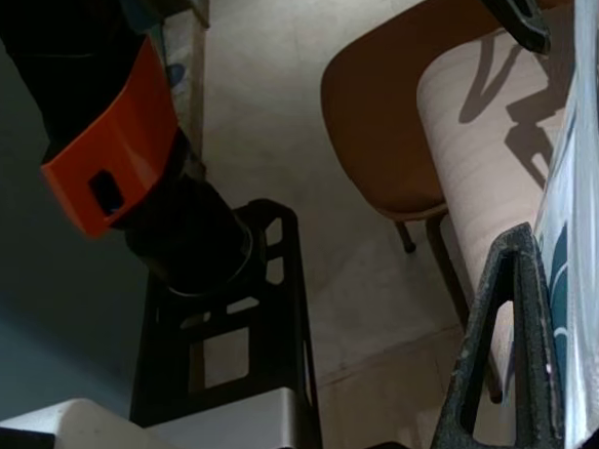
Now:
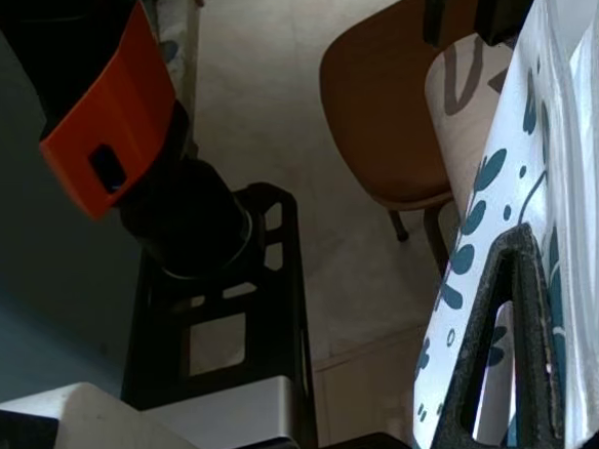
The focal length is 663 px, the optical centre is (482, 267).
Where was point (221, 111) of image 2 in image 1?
[228, 131]
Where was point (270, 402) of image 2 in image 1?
[273, 414]
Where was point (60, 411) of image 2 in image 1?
[56, 426]
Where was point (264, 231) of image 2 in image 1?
[264, 246]
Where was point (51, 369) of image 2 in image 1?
[61, 388]
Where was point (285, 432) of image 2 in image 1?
[289, 442]
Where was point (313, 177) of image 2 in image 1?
[320, 192]
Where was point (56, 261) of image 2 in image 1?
[69, 285]
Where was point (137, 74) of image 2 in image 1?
[133, 97]
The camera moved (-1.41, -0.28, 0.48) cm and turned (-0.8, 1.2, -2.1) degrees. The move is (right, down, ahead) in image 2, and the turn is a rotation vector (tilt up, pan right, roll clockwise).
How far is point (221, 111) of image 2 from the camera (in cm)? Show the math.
Match in image 1: (228, 131)
Lens distortion: small
With the camera's turn undone = (228, 131) rotated by (0.8, -1.2, 2.1) degrees = (217, 111)
Disparity in x = 217 − 221 = -4 px, too small to triangulate
Estimated depth ≈ 194.3 cm
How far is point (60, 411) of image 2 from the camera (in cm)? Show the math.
Match in image 1: (56, 426)
Lens distortion: small
With the camera's turn undone = (56, 426) rotated by (0.8, -1.2, 2.1) degrees = (32, 402)
Disparity in x = 32 − 60 = -28 px
Pixels from centre = 32 − 482 = -450 px
Depth = (focal length × move right − pixels from centre × move ahead) / disparity = (663 × (-1.41) − (-450) × 0.48) / (-28) = (-934.83 − (-216)) / (-28) = -718.83 / (-28) = 25.7 cm
